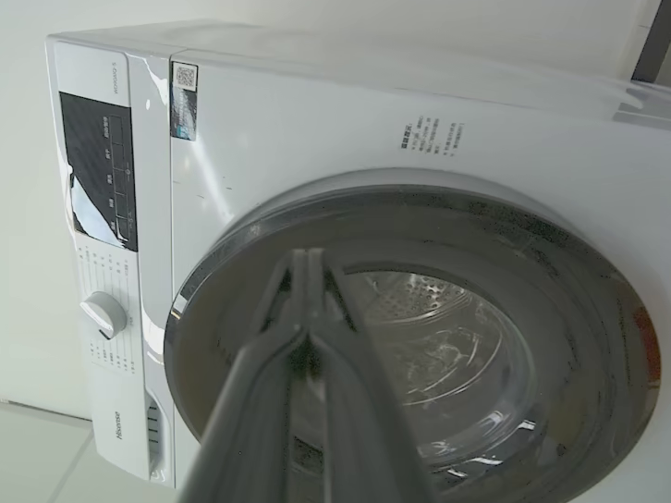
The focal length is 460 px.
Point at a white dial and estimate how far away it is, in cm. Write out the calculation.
Location: (102, 306)
Opposite edges: (91, 294), (120, 331)
Size in the image = √((120 − 91)² + (331 − 294)²) = 47 px
Real size ≈ 5.5 cm
Depth = focal length × real size ÷ size in the image = 460 × 5.5 ÷ 47 = 53.8 cm
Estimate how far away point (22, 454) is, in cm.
128.0
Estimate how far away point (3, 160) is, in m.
1.101
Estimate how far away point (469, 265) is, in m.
0.385
